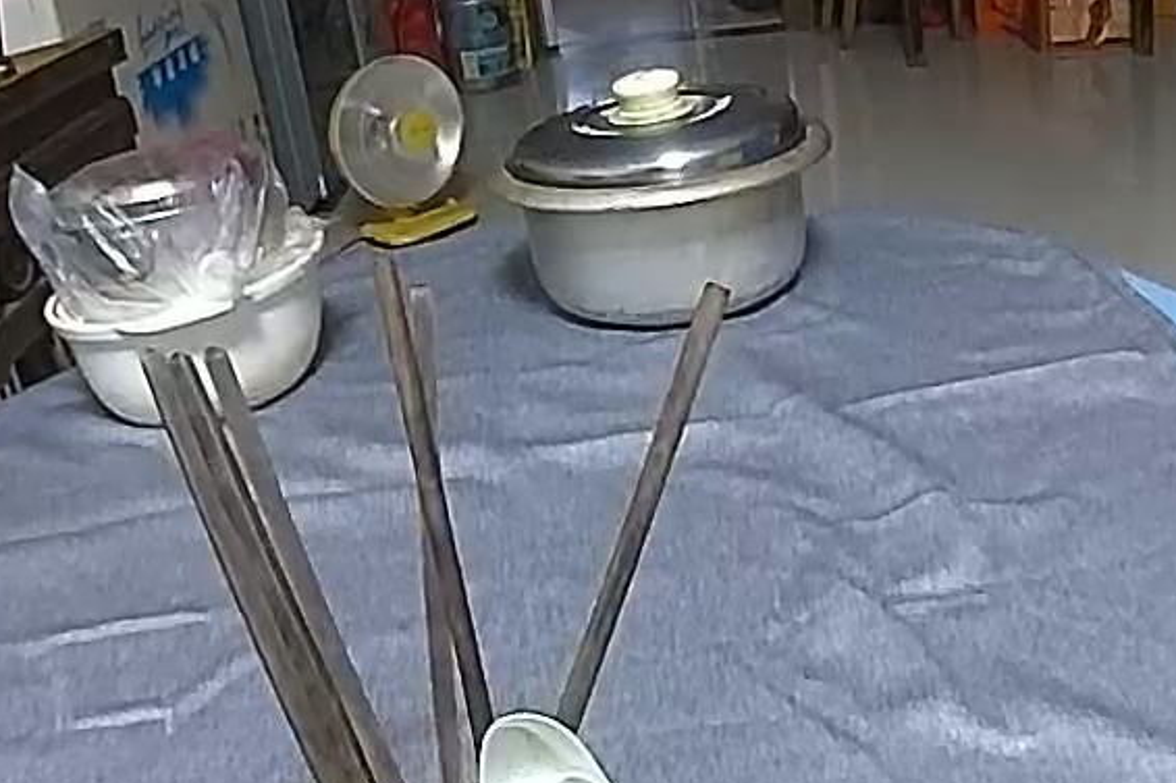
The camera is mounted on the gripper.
Is a gripper opening of 9.7 inches too small to fit around the metal pot seen at (651, 192)? Reply YES or NO.
=> NO
The metal pot seen at (651, 192) is the destination. Which way should the grey cloth seen at (985, 557) be pushed: left or right?
=> Left
is the white bowl seen at (271, 333) left or right of the metal pot seen at (651, 192) in this picture?
=> Left
Relative to the white bowl seen at (271, 333), is the grey cloth seen at (985, 557) up or down in the image?
=> Down
